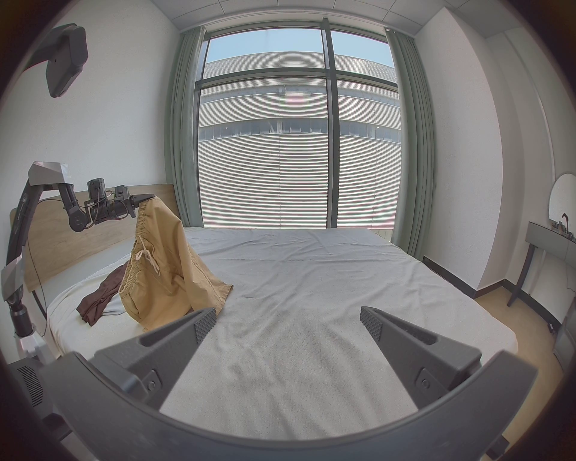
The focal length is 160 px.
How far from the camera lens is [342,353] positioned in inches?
12.09

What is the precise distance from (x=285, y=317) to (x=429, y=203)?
5.813 ft

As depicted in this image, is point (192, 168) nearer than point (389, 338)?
No

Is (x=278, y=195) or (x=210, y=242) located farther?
(x=278, y=195)

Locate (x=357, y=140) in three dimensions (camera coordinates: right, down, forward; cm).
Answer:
(69.4, -89.9, 132.9)

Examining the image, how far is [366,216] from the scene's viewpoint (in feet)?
4.91

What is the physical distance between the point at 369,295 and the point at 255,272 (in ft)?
1.65

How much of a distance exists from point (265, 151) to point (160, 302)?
148.7 centimetres

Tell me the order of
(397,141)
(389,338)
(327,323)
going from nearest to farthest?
1. (389,338)
2. (327,323)
3. (397,141)

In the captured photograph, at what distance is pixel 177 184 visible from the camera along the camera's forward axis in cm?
133.6

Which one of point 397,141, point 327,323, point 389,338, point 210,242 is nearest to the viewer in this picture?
point 389,338

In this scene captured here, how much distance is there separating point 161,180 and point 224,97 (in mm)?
1113

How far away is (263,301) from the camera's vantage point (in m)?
0.52

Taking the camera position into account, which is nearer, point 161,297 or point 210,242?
point 161,297

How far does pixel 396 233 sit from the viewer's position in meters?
1.38

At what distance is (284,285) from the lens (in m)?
0.60

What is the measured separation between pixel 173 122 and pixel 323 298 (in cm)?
196.6

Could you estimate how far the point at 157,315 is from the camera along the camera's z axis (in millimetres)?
384

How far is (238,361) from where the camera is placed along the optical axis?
0.972 feet

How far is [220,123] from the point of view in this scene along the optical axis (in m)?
1.37

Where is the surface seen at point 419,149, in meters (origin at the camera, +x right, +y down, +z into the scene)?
(1.312, -0.809, 1.142)

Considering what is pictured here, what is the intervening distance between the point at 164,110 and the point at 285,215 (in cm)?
177.7

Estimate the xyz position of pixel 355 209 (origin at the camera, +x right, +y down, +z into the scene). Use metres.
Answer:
(0.683, -0.212, 1.483)
